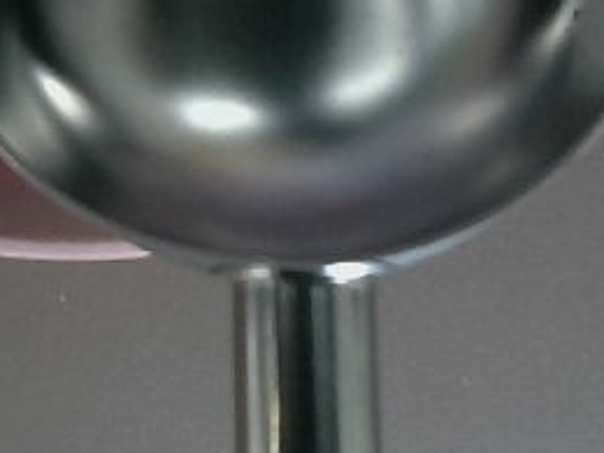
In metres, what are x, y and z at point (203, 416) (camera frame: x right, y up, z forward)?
(-0.027, -0.052, 0.293)

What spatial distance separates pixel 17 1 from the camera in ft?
0.439

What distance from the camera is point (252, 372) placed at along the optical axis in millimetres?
113

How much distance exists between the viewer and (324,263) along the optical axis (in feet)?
0.379

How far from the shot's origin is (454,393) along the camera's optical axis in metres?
0.306

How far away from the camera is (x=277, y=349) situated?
112 millimetres

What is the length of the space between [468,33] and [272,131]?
28 millimetres

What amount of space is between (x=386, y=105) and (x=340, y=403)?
0.125 ft

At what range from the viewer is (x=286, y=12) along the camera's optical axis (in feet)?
0.426

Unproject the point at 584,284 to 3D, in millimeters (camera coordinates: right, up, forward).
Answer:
(77, -16, 301)

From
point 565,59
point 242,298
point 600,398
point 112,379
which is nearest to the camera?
point 242,298

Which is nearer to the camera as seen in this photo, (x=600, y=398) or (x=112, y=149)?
(x=112, y=149)

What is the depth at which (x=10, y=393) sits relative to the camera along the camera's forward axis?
0.278 meters

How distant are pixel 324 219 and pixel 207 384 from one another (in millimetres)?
173

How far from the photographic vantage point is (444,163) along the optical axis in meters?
0.130

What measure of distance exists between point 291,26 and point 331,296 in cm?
3.6

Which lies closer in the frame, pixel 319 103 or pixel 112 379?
pixel 319 103

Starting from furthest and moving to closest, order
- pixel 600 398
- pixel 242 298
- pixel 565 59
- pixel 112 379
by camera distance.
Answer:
pixel 600 398
pixel 112 379
pixel 565 59
pixel 242 298

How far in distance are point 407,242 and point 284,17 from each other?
0.031 metres

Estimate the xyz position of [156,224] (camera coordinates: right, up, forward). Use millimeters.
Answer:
(-17, 0, 125)

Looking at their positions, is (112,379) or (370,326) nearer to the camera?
(370,326)

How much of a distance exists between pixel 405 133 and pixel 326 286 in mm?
26

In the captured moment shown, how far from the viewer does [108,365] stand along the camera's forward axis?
0.281m
